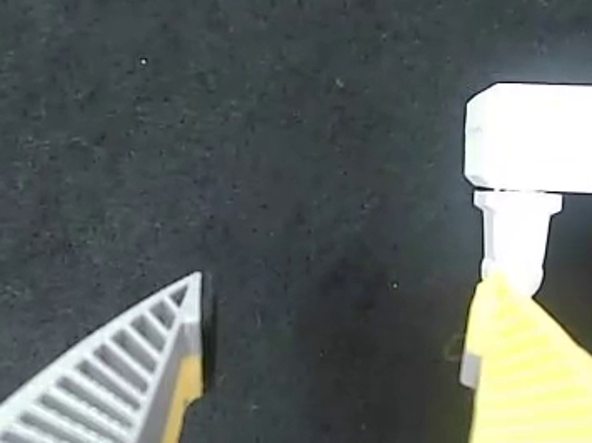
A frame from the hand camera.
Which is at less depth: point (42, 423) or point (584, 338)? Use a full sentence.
Comparing point (42, 423) with point (584, 338), the nearer to the camera is point (42, 423).
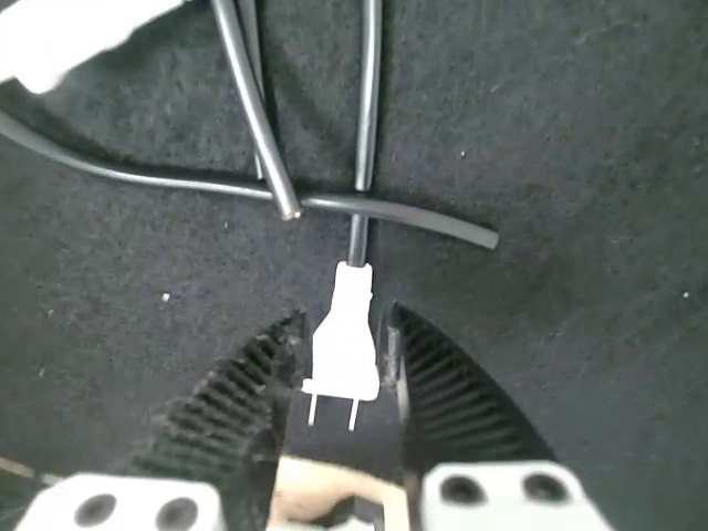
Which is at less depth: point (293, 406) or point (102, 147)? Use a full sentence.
Comparing point (293, 406) with point (102, 147), the nearer to the camera is point (102, 147).
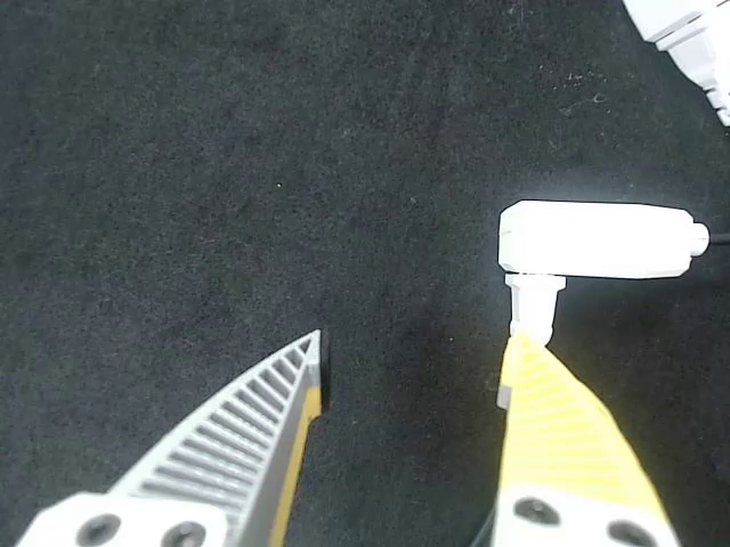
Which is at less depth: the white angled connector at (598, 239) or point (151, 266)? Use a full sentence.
Comparing the white angled connector at (598, 239) with point (151, 266), the nearer to the camera is the white angled connector at (598, 239).
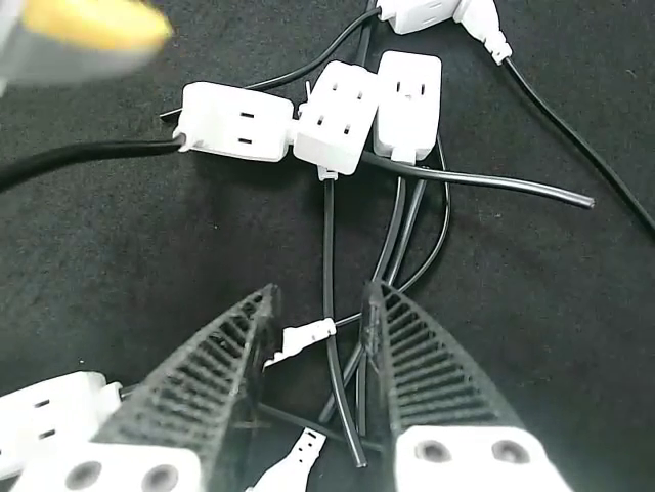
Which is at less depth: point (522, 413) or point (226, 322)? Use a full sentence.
Comparing point (522, 413) with point (226, 322), the nearer to the camera is point (226, 322).
